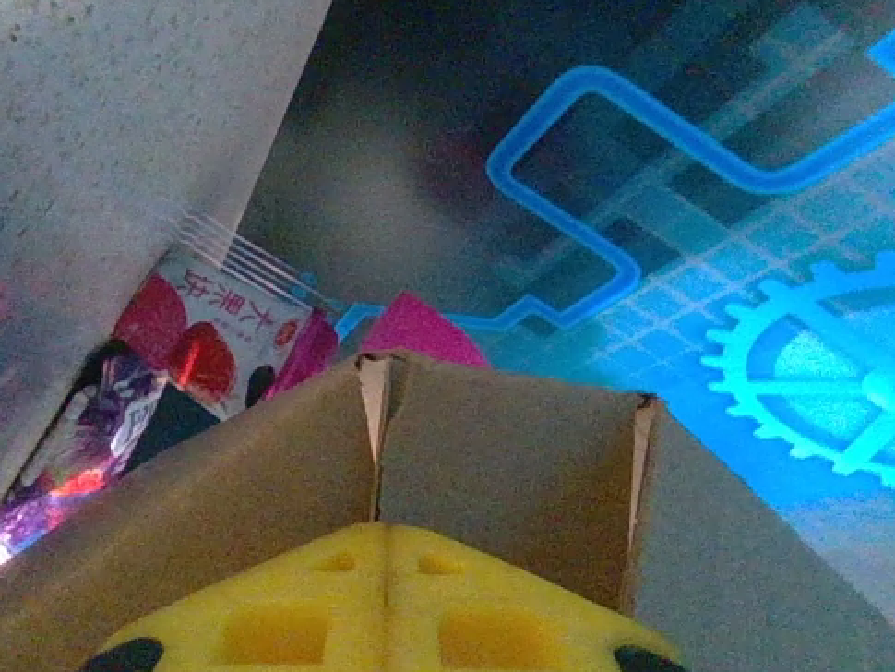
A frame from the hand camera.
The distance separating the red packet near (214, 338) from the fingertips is 0.333 m.
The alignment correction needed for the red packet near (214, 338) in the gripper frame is 0.099 m left and 0.133 m down.
